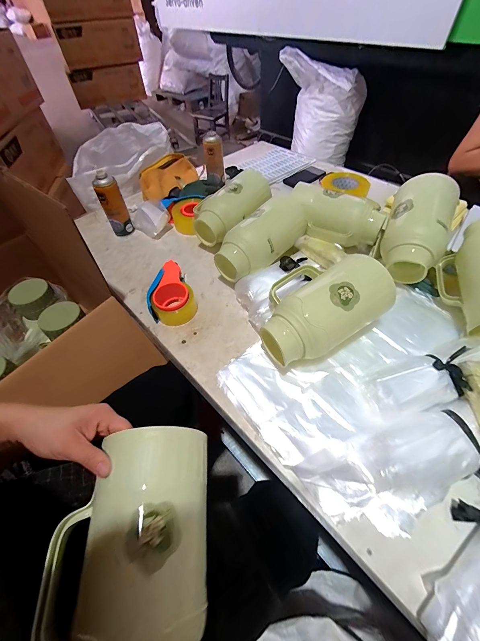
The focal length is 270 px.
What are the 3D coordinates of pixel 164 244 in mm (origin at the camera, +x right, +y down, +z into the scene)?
(-231, -232, 816)

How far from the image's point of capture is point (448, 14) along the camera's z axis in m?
1.264

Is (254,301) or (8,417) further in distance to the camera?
(254,301)

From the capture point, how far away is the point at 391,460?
38.1 centimetres

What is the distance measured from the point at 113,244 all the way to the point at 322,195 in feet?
2.095

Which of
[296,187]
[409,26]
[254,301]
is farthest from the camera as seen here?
[409,26]

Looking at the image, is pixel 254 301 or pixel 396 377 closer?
pixel 396 377

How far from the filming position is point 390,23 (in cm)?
140.4

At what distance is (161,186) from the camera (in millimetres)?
957

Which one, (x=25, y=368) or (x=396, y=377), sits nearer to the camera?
(x=396, y=377)

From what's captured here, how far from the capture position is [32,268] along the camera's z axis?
0.897 m

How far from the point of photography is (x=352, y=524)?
38.5cm

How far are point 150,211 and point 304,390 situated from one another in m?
0.684

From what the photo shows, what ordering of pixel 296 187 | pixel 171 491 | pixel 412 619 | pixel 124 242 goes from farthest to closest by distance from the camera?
pixel 124 242 > pixel 296 187 > pixel 412 619 > pixel 171 491

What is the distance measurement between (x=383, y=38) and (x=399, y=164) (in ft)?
2.206

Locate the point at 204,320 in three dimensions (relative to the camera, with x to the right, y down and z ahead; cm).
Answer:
(-8.4, 0.0, 63.0)

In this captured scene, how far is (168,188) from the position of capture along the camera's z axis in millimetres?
970

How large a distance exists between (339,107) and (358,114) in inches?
5.70

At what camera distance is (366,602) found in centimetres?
60.1

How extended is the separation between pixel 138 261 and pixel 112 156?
708 millimetres

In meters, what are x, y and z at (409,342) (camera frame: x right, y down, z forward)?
(0.345, 0.045, 0.546)

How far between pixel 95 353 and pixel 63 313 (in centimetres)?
15.5

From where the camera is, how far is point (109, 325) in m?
0.602
